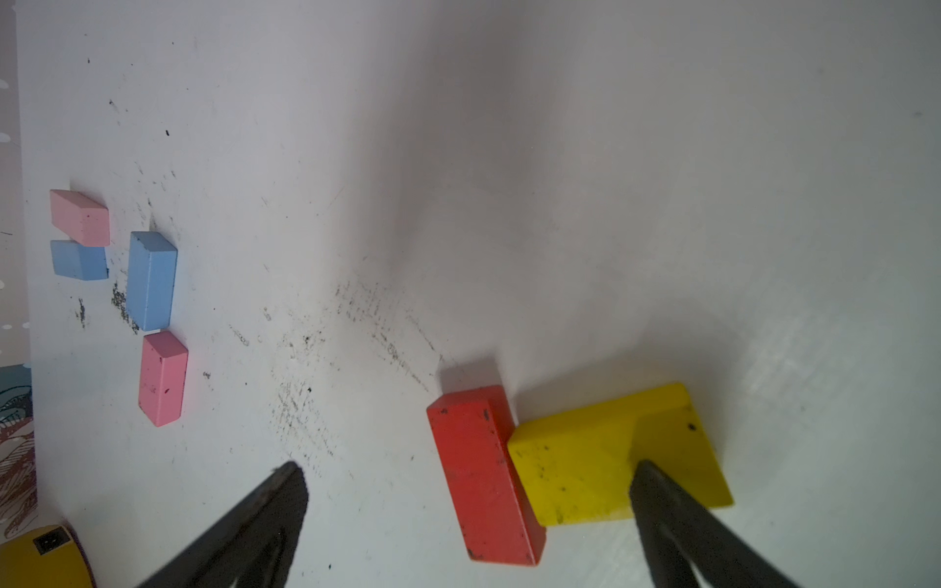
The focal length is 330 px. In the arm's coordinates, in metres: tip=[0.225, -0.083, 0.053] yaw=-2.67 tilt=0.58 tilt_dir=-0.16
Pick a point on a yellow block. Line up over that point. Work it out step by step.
Yellow block: pixel (576, 452)
Where the gripper would land: (508, 427)
Gap right in the picture ~ 0.025 m
Gap up in the picture ~ 0.000 m
Picture right, in the arm's axes = (cos(yaw), sin(yaw)) = (cos(-2.67), sin(-2.67)) = (-0.891, -0.454)
Picture up, in the arm's axes = (-sin(yaw), cos(yaw)) = (0.454, -0.891)
Move = gap right * picture right + gap up * picture up = 0.025 * (-0.891, -0.454) + 0.000 * (0.454, -0.891) = (-0.022, -0.011) m
Target = tip + move = (0.225, -0.083) + (-0.022, -0.011) = (0.203, -0.094) m
Length of the move = sqrt((-0.022)**2 + (-0.011)**2) = 0.025 m
Lined up before the move (within 0.02 m)? 0.025 >= 0.02, so no
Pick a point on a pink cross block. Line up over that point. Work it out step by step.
Pink cross block: pixel (164, 356)
Where the gripper would land: (508, 427)
Gap right in the picture ~ -0.248 m
Gap up in the picture ~ -0.011 m (as if seen from straight overhead; perspective puts the point's pixel above the landing spot)
Picture right, in the arm's axes = (cos(yaw), sin(yaw)) = (cos(-2.67), sin(-2.67)) = (-0.891, -0.454)
Picture up, in the arm's axes = (-sin(yaw), cos(yaw)) = (0.454, -0.891)
Move = gap right * picture right + gap up * picture up = -0.248 * (-0.891, -0.454) + (-0.011) * (0.454, -0.891) = (0.216, 0.122) m
Target = tip + move = (0.225, -0.083) + (0.216, 0.122) = (0.441, 0.039) m
Length of the move = sqrt(0.216**2 + 0.122**2) = 0.248 m
Lined up before the move (within 0.02 m)? 0.248 >= 0.02, so no
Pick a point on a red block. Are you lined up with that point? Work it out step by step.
Red block: pixel (468, 417)
Where the gripper would land: (508, 427)
Gap right in the picture ~ -0.014 m
Gap up in the picture ~ 0.001 m
Picture right, in the arm's axes = (cos(yaw), sin(yaw)) = (cos(-2.67), sin(-2.67)) = (-0.891, -0.454)
Picture up, in the arm's axes = (-sin(yaw), cos(yaw)) = (0.454, -0.891)
Move = gap right * picture right + gap up * picture up = -0.014 * (-0.891, -0.454) + 0.001 * (0.454, -0.891) = (0.013, 0.005) m
Target = tip + move = (0.225, -0.083) + (0.013, 0.005) = (0.238, -0.078) m
Length of the move = sqrt(0.013**2 + 0.005**2) = 0.014 m
Lined up (within 0.02 m)? 0.014 < 0.02, so yes
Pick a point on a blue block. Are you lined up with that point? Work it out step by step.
Blue block: pixel (152, 264)
Where the gripper would land: (508, 427)
Gap right in the picture ~ -0.247 m
Gap up in the picture ~ 0.048 m
Picture right, in the arm's axes = (cos(yaw), sin(yaw)) = (cos(-2.67), sin(-2.67)) = (-0.891, -0.454)
Picture up, in the arm's axes = (-sin(yaw), cos(yaw)) = (0.454, -0.891)
Move = gap right * picture right + gap up * picture up = -0.247 * (-0.891, -0.454) + 0.048 * (0.454, -0.891) = (0.242, 0.069) m
Target = tip + move = (0.225, -0.083) + (0.242, 0.069) = (0.467, -0.014) m
Length of the move = sqrt(0.242**2 + 0.069**2) = 0.252 m
Lined up (within 0.02 m)? 0.252 >= 0.02, so no
